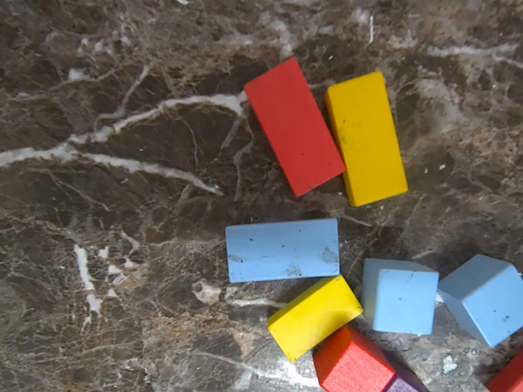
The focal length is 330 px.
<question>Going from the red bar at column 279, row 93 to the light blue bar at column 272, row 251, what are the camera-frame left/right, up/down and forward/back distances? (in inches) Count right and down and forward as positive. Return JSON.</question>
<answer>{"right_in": -0.1, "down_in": 3.0, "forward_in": 0.4}</answer>
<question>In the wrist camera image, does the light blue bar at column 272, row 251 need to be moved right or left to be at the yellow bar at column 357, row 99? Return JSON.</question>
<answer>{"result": "right"}</answer>
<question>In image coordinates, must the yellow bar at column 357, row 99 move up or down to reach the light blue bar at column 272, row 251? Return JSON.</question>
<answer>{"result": "down"}</answer>
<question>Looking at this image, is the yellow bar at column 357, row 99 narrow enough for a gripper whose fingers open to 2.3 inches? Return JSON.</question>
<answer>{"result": true}</answer>
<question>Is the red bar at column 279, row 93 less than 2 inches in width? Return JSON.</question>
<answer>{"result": true}</answer>
